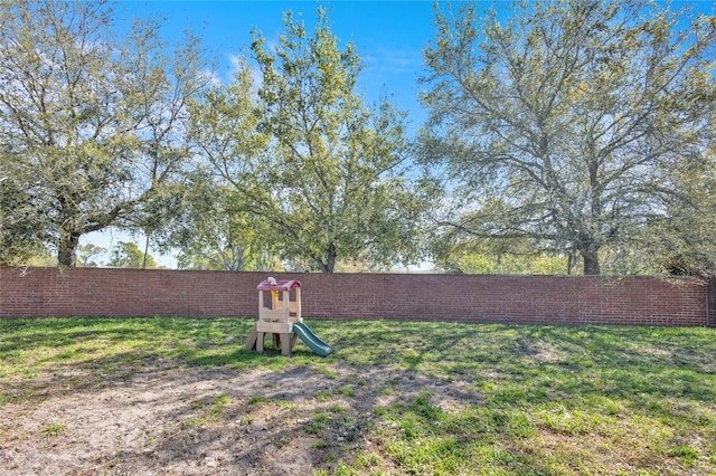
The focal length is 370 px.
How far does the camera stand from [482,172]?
10523mm

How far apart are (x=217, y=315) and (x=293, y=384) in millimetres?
6572

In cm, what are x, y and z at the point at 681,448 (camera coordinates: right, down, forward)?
(282, 183, 323)

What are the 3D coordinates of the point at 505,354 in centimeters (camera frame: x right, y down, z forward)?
(264, 210, 666)

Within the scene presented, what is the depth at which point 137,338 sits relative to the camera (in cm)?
777

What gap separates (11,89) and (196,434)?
11357mm

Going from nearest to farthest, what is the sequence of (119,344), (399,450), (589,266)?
(399,450)
(119,344)
(589,266)

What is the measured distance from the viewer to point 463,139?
1067cm

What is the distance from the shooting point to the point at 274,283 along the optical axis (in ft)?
22.2

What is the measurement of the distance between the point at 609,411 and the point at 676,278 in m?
7.85

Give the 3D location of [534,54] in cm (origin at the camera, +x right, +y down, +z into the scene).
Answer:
(477, -499, 1006)

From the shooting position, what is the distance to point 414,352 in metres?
6.73

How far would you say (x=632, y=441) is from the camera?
3.32m

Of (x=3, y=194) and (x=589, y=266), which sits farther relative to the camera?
(x=589, y=266)

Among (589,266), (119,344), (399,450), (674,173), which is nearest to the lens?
(399,450)

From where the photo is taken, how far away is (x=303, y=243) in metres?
12.4

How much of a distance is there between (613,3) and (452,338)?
926cm

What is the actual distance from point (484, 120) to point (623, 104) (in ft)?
11.0

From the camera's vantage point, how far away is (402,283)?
10.8m

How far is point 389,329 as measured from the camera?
359 inches

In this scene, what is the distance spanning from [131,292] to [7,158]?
420 centimetres
